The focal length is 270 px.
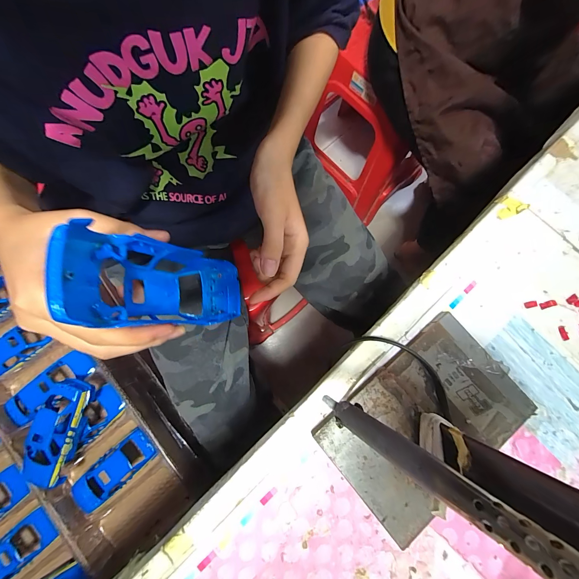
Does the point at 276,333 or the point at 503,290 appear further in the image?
the point at 276,333

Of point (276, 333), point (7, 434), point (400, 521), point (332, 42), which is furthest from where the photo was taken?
point (276, 333)

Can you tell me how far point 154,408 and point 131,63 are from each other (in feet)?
1.404

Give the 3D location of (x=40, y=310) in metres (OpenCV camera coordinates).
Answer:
(-0.132, 0.011, 0.145)

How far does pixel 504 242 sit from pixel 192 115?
31.5cm

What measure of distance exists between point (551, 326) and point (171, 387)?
1.507 ft

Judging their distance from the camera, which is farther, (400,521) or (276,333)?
(276,333)

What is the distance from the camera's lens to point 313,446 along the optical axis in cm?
21.5

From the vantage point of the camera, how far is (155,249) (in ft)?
0.602

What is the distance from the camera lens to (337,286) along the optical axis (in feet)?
1.504

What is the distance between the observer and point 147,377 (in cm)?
47.4

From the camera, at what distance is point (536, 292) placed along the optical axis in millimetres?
245

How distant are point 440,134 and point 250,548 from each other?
0.635 metres

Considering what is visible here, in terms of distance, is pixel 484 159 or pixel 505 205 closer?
pixel 505 205

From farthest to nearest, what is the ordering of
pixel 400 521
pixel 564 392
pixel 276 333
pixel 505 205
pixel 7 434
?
pixel 276 333
pixel 7 434
pixel 505 205
pixel 564 392
pixel 400 521

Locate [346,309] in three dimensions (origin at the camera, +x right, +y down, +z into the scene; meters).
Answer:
(0.102, 0.036, 0.488)

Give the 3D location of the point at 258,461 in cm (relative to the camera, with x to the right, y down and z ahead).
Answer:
(-2.4, 13.3, 21.1)

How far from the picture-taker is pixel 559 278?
9.64 inches

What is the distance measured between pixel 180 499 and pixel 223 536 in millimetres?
268

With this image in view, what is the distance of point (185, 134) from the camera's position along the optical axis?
27.9 centimetres

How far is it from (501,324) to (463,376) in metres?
0.062

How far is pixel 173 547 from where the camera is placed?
0.645ft

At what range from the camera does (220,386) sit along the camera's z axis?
1.335 ft
